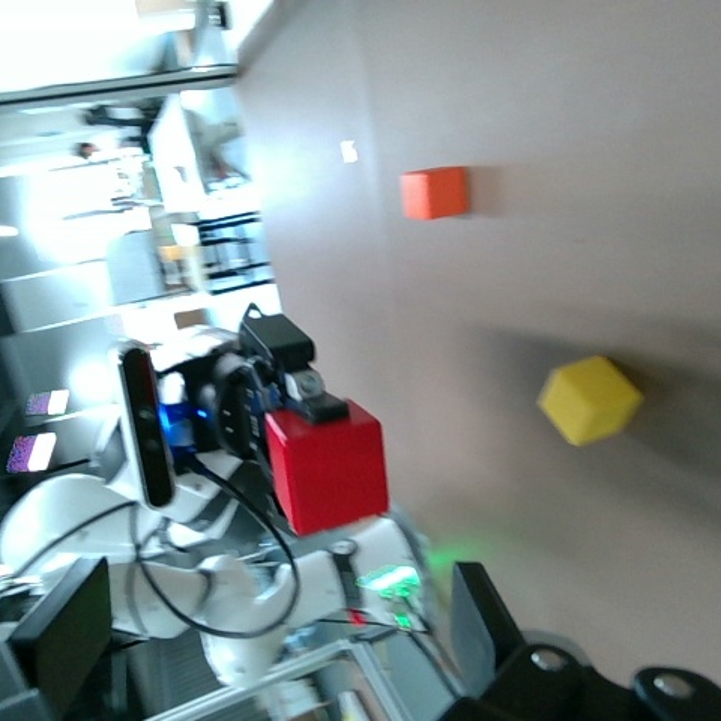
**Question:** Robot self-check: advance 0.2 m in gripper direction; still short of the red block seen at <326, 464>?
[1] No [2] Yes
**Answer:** [1]

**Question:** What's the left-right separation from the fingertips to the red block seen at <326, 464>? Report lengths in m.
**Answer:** 0.013 m right

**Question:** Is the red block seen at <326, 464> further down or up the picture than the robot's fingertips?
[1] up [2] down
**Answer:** [1]

